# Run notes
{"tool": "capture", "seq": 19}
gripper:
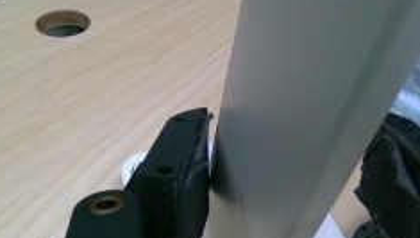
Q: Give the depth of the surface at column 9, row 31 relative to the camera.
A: 38.0cm
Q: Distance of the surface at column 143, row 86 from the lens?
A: 33.7cm
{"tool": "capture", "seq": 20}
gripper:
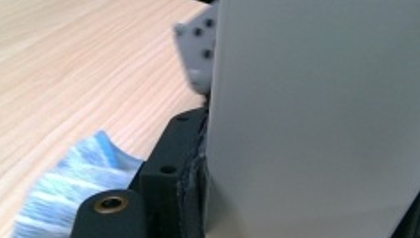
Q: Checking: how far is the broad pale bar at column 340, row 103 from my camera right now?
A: 6.4cm
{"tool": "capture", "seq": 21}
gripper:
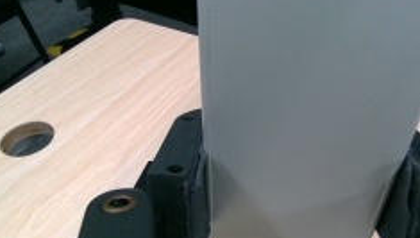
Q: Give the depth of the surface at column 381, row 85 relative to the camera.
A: 6.9cm
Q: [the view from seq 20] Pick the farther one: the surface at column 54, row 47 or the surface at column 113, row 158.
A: the surface at column 54, row 47
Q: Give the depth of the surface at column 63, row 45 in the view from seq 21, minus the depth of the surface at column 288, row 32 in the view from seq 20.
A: 154.3cm
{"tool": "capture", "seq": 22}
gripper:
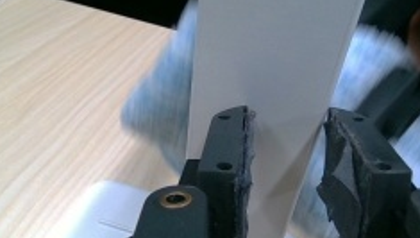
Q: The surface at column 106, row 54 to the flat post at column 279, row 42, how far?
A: 41.3cm
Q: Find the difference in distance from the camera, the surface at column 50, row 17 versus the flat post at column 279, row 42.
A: 44.3cm
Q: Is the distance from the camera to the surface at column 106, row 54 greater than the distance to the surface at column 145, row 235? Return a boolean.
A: true
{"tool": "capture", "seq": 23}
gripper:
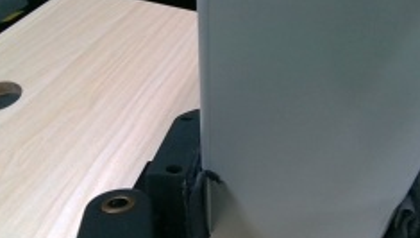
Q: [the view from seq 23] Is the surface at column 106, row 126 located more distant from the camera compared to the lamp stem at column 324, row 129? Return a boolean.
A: true
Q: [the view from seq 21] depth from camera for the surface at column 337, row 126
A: 7.6cm
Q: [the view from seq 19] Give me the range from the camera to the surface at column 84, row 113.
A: 31.0cm
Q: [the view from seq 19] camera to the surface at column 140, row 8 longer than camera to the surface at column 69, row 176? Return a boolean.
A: true
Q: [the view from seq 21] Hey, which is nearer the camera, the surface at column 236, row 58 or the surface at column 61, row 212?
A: the surface at column 236, row 58
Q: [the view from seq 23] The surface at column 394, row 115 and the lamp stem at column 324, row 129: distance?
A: 1.2cm
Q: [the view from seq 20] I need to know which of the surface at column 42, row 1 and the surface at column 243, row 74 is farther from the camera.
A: the surface at column 42, row 1
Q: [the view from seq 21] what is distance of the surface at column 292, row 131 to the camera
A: 7.8cm
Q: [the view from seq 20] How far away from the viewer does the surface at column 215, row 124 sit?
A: 7.5cm
